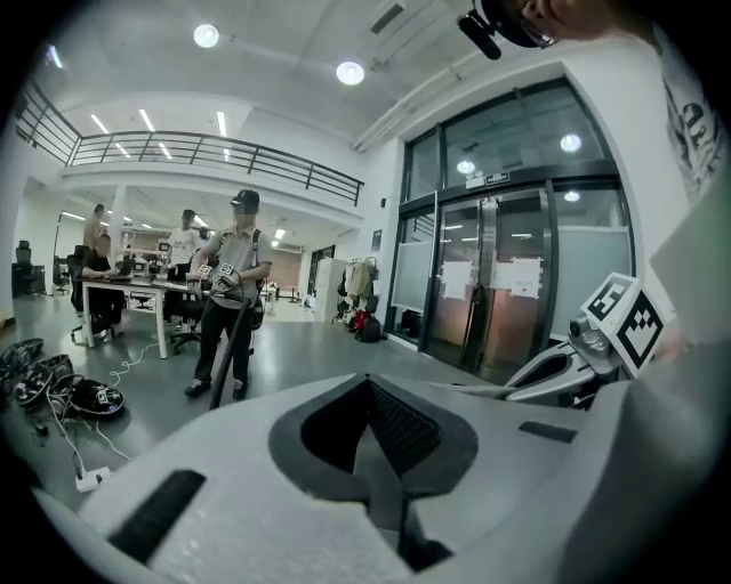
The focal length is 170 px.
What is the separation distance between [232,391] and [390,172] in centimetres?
463.5

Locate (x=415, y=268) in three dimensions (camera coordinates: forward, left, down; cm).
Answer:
(320.6, -95.3, -42.3)

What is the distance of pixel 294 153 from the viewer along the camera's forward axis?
337.5 centimetres

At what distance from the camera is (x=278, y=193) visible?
3.16m

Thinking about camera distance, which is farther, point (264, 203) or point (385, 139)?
point (385, 139)

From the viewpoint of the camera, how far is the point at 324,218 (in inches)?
151.81

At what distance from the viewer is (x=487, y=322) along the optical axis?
2.01 m

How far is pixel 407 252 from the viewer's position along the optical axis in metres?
3.41

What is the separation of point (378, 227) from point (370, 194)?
3.763 feet

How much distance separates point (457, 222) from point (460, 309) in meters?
1.37

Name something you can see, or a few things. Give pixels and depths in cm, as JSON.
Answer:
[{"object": "person", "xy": [241, 253], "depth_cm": 108.4}]

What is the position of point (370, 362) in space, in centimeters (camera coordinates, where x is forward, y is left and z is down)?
(229.9, -7.4, 100.1)

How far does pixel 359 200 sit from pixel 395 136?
193.4 cm

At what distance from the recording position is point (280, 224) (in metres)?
4.90

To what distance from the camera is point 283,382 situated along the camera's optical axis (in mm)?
1492

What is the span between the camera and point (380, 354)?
262.6 cm

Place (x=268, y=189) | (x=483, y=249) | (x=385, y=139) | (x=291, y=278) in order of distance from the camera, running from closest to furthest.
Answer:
(x=483, y=249) < (x=268, y=189) < (x=385, y=139) < (x=291, y=278)

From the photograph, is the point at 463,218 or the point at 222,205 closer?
the point at 463,218
